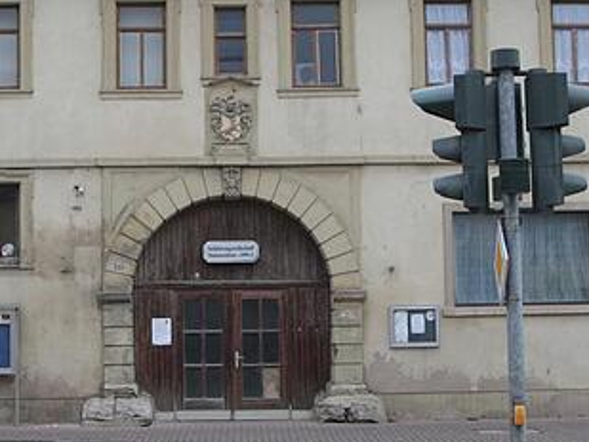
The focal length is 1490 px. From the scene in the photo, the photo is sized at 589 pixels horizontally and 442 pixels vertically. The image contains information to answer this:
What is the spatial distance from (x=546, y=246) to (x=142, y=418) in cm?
727

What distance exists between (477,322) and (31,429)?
24.4 feet

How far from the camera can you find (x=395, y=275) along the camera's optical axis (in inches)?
970

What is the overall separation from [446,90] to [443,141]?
13.6 inches

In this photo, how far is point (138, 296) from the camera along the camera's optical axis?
2447cm

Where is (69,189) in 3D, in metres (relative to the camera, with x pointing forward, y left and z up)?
(24.31, 3.70, 0.51)

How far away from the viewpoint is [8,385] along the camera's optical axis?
78.9 feet

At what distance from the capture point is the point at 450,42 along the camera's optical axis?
2514 centimetres

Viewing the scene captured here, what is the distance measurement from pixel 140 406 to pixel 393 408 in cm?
412

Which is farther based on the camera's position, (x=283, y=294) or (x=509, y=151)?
(x=283, y=294)

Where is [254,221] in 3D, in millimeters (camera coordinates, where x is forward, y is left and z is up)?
(24785, 669, -16)

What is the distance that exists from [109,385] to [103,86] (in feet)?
16.1

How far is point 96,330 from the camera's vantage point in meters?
24.2

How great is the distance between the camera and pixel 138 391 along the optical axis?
24.2m

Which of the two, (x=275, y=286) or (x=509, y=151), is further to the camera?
(x=275, y=286)

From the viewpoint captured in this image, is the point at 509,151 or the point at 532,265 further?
the point at 532,265

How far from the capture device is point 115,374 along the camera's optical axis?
2413cm

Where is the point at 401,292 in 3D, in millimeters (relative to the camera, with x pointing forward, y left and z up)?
(24618, -1747, -1171)

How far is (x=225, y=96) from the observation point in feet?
80.4

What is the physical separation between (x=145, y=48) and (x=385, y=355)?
21.2 feet

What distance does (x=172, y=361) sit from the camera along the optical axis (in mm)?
24513
